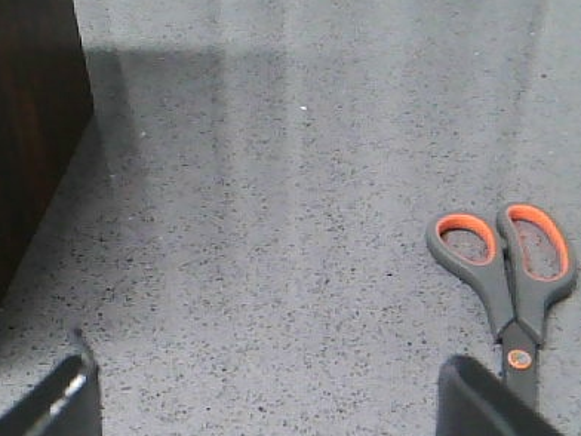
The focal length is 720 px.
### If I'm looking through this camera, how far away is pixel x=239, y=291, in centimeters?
39.0

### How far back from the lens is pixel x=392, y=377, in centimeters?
34.5

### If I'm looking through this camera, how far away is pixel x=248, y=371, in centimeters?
34.9

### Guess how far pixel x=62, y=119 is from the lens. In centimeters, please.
46.4

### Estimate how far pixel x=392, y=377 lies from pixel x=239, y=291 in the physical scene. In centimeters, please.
9.5

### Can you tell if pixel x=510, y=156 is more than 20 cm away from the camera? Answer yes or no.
Yes

